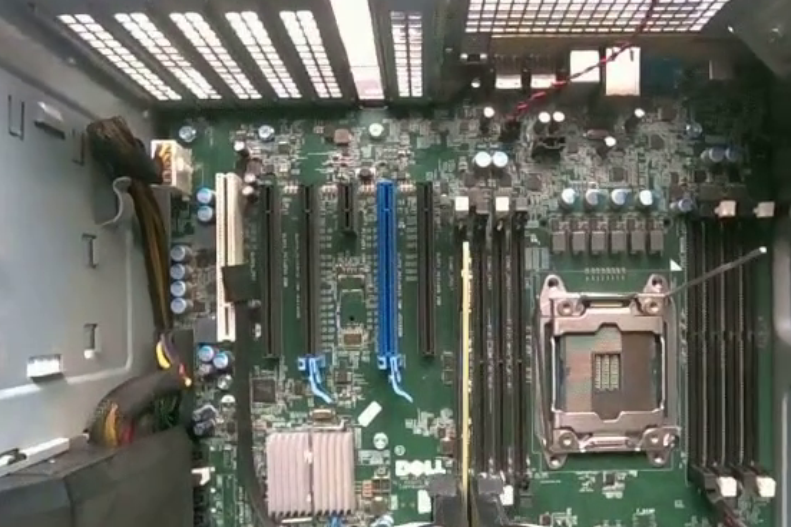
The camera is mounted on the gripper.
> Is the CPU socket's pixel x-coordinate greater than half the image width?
Yes.
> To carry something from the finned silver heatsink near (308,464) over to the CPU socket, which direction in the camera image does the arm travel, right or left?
Right.
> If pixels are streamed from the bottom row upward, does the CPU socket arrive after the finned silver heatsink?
Yes.
